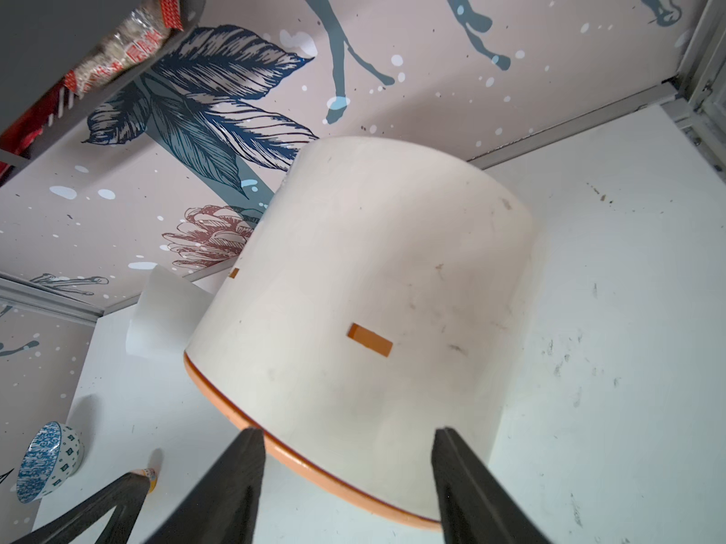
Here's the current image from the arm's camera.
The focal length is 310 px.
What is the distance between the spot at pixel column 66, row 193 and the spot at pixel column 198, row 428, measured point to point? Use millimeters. approx. 416 mm
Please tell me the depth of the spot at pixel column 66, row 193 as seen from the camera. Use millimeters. approx. 466 mm
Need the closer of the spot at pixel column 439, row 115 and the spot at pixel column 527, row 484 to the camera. the spot at pixel column 527, row 484
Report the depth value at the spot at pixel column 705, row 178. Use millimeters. approx. 333 mm
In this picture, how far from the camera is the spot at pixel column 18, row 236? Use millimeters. approx. 529 mm
